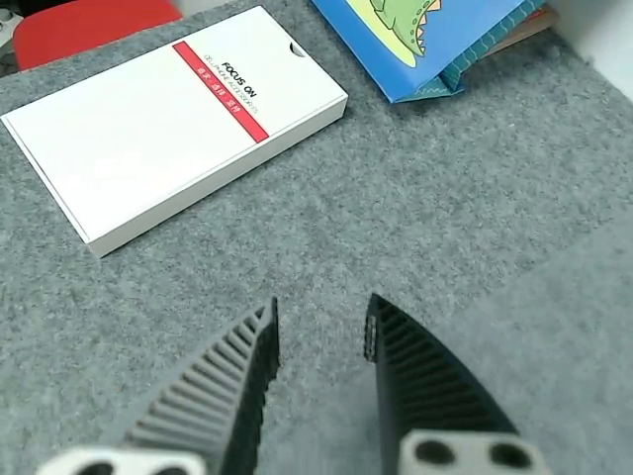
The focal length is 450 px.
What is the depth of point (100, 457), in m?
0.071
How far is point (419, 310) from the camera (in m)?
0.259
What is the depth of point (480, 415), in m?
0.083
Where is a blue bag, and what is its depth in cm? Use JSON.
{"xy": [436, 41], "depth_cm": 28.3}
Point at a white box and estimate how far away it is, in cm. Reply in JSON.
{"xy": [177, 119], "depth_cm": 26.3}
